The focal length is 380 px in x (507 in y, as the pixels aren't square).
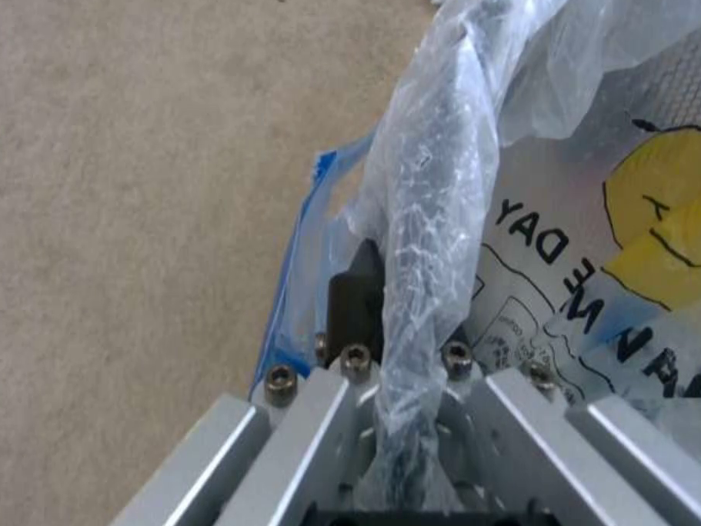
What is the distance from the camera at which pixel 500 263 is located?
24.9 cm

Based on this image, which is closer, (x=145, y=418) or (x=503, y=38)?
(x=503, y=38)

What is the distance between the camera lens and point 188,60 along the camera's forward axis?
499 millimetres

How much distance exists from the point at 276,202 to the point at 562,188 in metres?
0.329

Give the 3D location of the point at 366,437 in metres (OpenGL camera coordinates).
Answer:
(0.004, -0.034, -0.098)

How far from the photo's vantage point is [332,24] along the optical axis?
0.563m

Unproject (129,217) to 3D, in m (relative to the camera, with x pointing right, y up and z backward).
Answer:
(-0.244, 0.038, -0.414)

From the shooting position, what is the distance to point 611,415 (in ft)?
0.254

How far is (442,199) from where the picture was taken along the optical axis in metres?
0.093

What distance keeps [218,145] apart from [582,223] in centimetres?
40.3

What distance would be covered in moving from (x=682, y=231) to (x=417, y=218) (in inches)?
6.34

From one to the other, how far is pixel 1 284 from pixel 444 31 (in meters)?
0.456

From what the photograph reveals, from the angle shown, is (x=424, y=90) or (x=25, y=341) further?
(x=25, y=341)

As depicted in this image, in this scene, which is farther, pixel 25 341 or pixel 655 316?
pixel 25 341

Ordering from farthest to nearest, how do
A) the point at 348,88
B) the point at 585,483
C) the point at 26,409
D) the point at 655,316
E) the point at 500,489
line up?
the point at 348,88
the point at 26,409
the point at 655,316
the point at 500,489
the point at 585,483

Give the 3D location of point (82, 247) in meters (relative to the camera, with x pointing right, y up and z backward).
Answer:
(-0.281, 0.012, -0.391)

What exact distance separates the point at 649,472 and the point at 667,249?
0.154 m

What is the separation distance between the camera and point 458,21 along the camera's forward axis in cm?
9.9

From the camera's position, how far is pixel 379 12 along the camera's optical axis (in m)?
0.589

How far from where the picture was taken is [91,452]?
0.348m

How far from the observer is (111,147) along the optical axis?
0.433m

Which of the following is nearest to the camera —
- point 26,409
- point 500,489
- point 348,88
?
point 500,489

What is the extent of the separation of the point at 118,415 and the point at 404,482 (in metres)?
0.365
